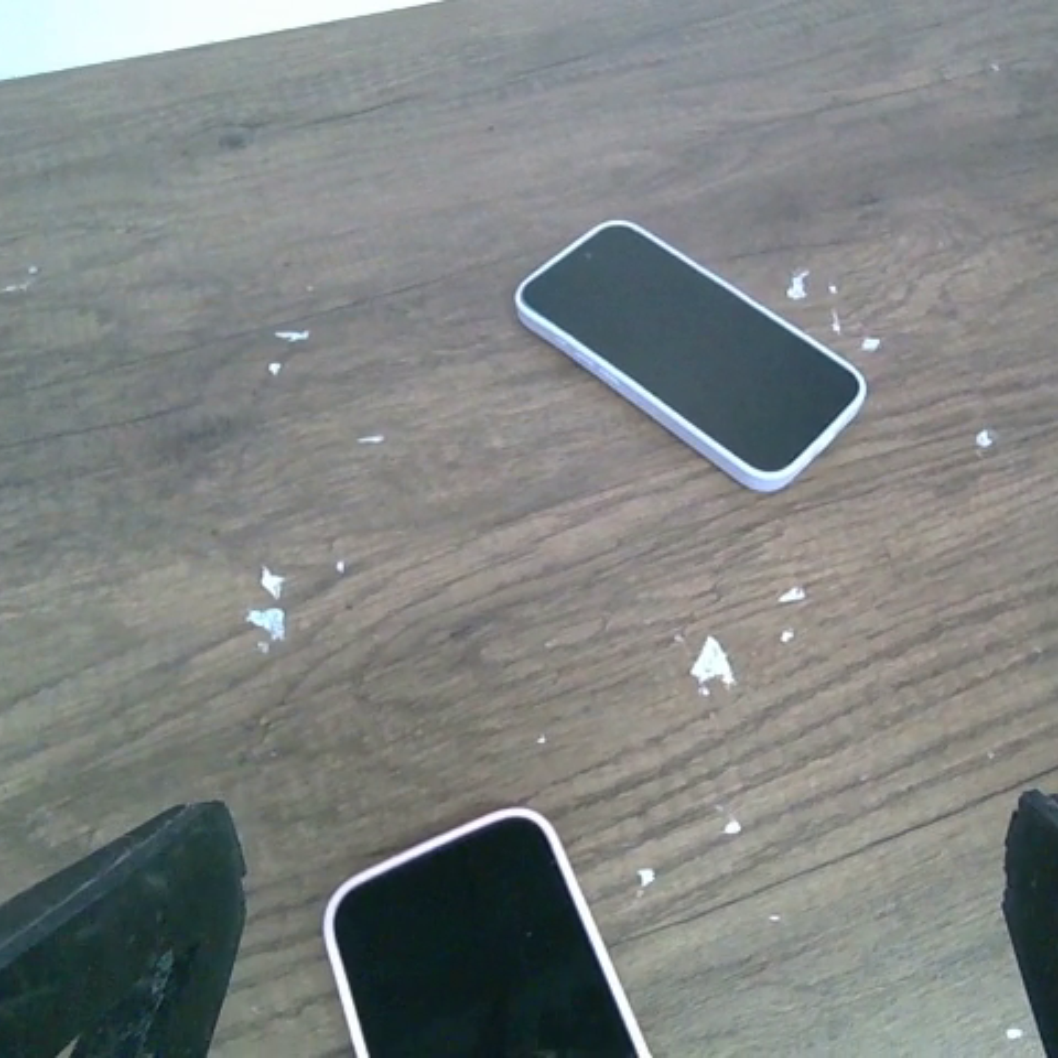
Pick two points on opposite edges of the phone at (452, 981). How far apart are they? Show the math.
Actual size ≈ 7.5 cm
Edges: (350, 1024), (594, 923)
Size in the image = √((594 − 350)² + (1024 − 923)²) = 264 px
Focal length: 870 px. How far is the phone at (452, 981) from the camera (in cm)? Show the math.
Distance from the camera = focal length × actual size / size in the image = 870 × 7.5 / 264 = 24.7 cm
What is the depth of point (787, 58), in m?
0.500
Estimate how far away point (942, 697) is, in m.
0.313
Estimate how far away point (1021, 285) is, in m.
0.416
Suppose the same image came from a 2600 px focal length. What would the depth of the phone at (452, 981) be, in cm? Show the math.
Distance from the camera = focal length × actual size / size in the image = 2600 × 7.5 / 264 = 73.9 cm
